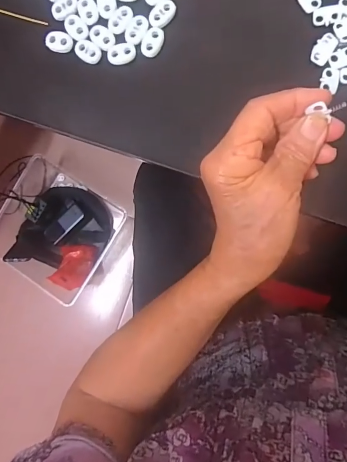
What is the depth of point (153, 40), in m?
0.281
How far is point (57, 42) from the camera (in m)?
0.293
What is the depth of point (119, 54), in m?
0.285
